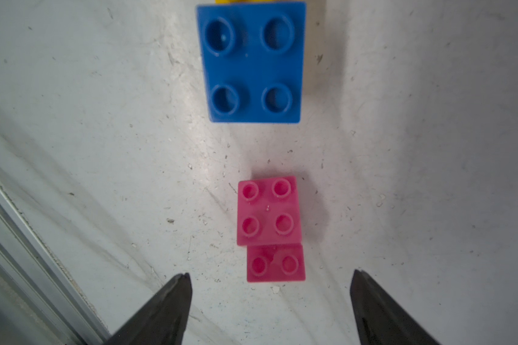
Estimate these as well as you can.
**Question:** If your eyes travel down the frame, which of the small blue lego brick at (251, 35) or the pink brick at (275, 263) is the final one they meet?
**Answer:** the pink brick

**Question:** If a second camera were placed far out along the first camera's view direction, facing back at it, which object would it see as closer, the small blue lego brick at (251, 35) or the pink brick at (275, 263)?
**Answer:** the pink brick

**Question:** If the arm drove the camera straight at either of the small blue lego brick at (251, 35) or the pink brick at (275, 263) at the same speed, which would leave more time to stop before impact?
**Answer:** the pink brick

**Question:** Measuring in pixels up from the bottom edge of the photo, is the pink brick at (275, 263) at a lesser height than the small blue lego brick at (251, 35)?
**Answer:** yes

